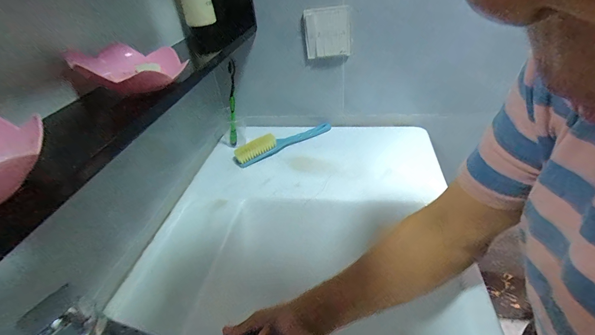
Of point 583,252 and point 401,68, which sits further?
point 401,68

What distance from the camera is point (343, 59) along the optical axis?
1.914 feet

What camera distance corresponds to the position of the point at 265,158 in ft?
2.01

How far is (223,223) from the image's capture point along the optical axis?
0.49 meters

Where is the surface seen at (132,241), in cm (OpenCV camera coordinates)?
(-23.9, 10.7, 41.4)

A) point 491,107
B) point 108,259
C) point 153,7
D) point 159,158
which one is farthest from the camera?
point 491,107

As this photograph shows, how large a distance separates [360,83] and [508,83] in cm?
29.0

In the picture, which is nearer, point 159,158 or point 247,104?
point 159,158

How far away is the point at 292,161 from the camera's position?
60.0 centimetres

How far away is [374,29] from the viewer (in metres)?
0.56

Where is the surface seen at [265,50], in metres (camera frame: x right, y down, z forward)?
(-0.070, -0.254, 0.622)

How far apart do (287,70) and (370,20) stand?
200 mm

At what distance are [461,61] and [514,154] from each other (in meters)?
0.46

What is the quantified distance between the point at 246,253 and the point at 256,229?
42 mm

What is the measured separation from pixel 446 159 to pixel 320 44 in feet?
1.27

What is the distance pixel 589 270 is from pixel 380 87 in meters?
0.52

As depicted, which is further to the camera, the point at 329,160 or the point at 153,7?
the point at 329,160

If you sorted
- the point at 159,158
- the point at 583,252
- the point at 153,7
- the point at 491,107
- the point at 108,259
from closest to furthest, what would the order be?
the point at 583,252, the point at 108,259, the point at 153,7, the point at 159,158, the point at 491,107

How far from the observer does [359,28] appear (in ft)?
1.82

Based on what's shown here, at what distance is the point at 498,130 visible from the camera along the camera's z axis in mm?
236

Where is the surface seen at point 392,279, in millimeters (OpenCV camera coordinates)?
(109, 128, 327)

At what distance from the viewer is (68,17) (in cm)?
30.9

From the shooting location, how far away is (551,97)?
0.605 feet
